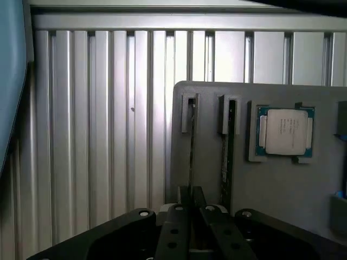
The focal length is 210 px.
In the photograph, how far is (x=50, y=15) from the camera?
0.706 ft

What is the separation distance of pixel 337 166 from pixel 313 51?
0.118 metres

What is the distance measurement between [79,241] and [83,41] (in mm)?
199

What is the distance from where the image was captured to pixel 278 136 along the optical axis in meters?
0.197

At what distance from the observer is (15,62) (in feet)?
0.595

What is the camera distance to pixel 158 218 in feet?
0.359

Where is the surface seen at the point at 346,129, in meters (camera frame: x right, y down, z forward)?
(0.161, -0.003, 0.196)

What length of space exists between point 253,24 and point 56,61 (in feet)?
0.671

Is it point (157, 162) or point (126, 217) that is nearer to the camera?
point (126, 217)

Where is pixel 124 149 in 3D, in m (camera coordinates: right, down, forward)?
(-0.050, 0.017, 0.221)

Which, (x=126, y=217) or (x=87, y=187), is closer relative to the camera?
(x=126, y=217)

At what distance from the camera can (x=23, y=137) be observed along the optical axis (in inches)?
8.69

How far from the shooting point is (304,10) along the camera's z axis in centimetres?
21.3

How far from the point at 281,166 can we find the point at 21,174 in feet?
0.882

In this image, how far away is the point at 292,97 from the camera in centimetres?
20.9

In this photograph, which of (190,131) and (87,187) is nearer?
(190,131)

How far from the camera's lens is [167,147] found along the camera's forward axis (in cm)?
22.0
